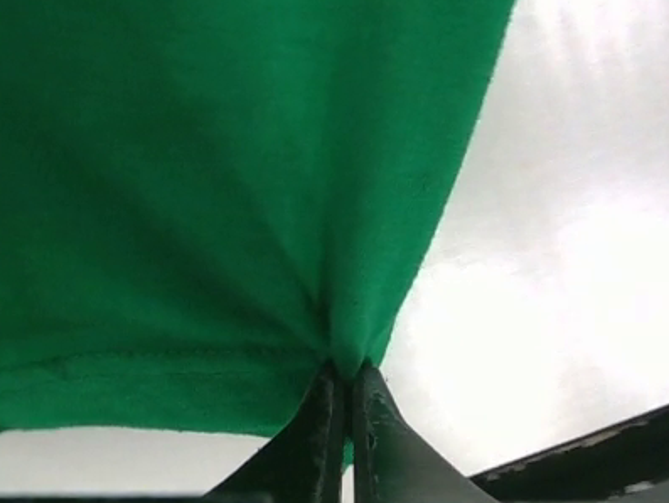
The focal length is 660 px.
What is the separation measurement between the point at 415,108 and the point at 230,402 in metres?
0.080

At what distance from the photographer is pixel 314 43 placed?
0.110 m

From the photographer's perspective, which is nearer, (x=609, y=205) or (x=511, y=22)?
(x=511, y=22)

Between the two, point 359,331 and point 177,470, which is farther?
point 177,470

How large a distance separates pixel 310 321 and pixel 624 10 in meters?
0.083

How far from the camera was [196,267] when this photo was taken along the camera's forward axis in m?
0.133

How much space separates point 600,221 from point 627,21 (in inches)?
1.64

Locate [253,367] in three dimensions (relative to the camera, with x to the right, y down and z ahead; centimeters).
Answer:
(-1.8, 2.6, 14.8)

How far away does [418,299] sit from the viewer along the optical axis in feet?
0.475

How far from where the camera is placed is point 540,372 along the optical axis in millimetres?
163

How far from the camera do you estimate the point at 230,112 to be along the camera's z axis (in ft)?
0.375

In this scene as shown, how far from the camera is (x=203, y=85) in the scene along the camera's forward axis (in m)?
0.111

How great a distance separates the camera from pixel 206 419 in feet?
0.509

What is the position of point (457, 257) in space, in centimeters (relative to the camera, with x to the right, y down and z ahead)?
(2.6, 0.1, 13.9)

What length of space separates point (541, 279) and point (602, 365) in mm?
37

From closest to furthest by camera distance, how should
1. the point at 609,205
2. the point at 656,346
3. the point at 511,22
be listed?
1. the point at 511,22
2. the point at 609,205
3. the point at 656,346

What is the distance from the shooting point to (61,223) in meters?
0.126

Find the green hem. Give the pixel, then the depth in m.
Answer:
(150, 395), 0.151 m
